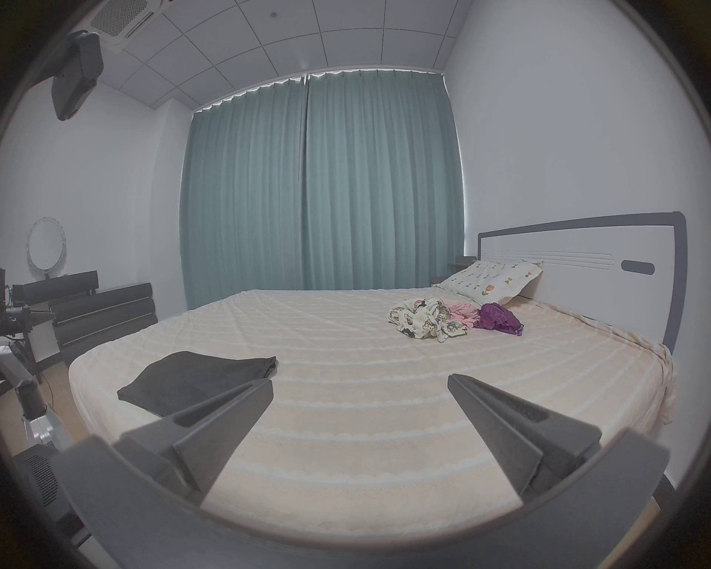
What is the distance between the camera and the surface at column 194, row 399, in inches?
Roughly 10.8 in

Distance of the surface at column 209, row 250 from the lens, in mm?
Roughly 1909 mm

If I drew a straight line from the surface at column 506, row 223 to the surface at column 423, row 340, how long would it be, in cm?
Roughly 116.1 cm

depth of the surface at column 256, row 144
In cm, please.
Roughly 168.5 cm

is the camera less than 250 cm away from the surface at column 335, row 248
Yes

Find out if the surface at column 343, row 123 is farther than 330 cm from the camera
No

